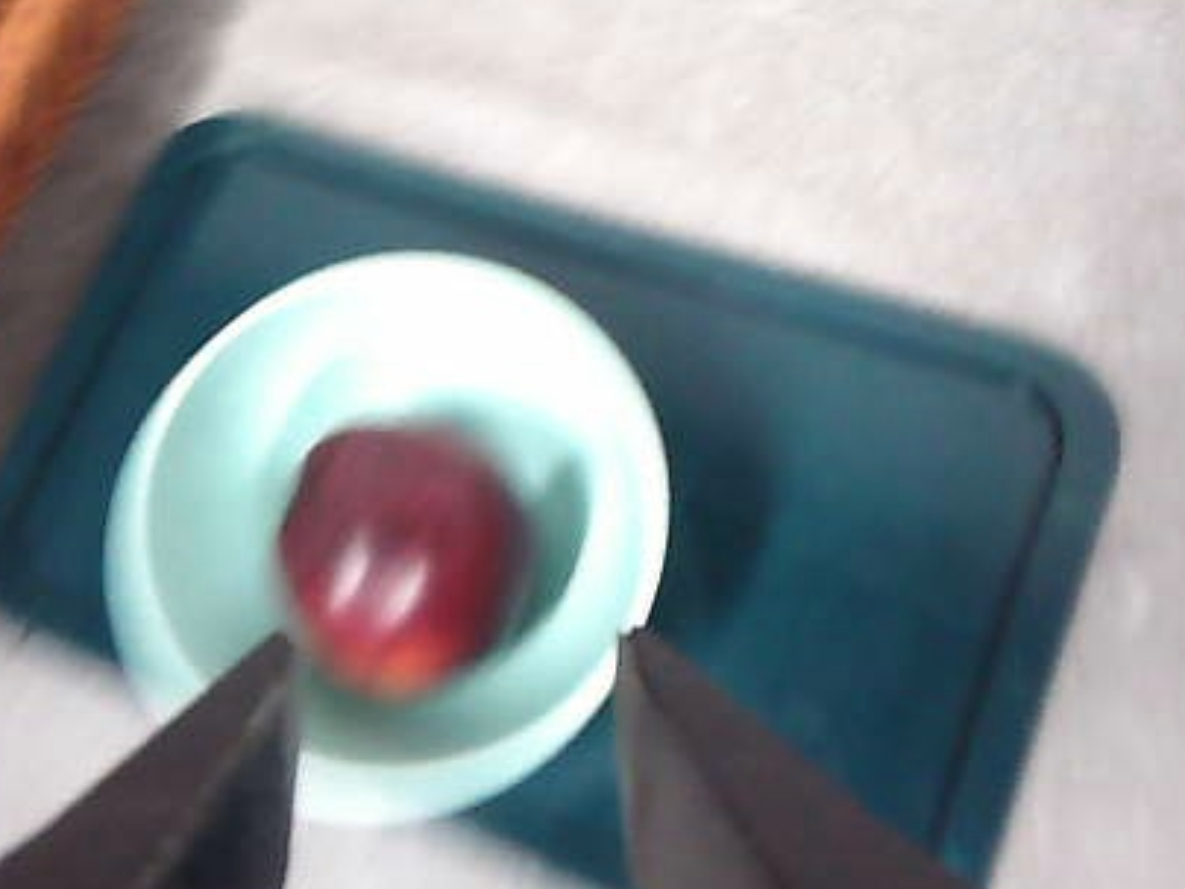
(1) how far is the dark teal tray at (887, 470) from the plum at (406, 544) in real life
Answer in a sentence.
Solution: The Euclidean distance from the plum at (406, 544) to the dark teal tray at (887, 470) measures 12.2 centimetres.
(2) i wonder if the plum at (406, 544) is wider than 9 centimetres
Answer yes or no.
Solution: no
